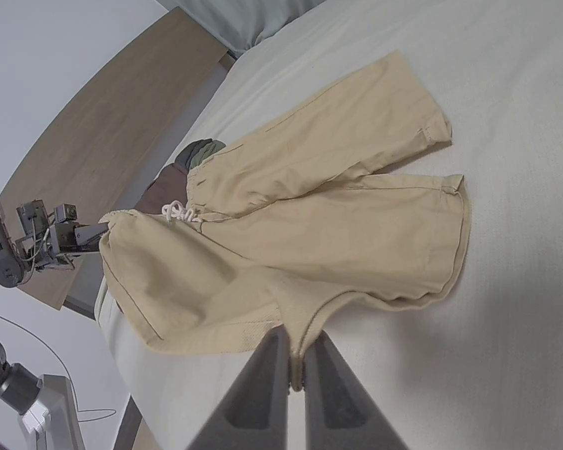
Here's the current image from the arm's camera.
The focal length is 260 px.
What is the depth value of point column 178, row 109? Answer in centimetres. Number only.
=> 109.5
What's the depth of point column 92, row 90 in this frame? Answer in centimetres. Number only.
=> 84.9
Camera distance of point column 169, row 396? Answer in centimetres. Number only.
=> 31.3
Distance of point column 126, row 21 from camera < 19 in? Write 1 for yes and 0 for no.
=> 0
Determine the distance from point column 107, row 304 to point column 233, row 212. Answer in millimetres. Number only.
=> 643
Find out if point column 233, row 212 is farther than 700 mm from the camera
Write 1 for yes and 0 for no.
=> 0
